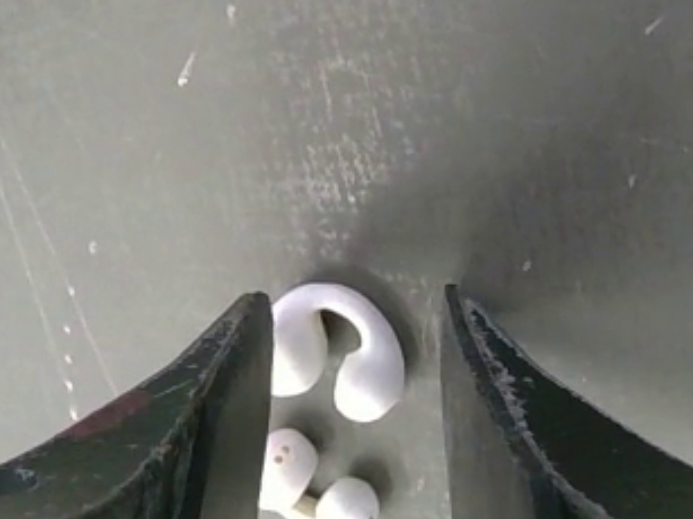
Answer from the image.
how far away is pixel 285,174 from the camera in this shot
approx. 16 cm

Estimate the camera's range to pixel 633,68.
approx. 12 cm

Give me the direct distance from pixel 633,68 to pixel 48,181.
approx. 13 cm

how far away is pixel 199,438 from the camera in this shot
approx. 9 cm

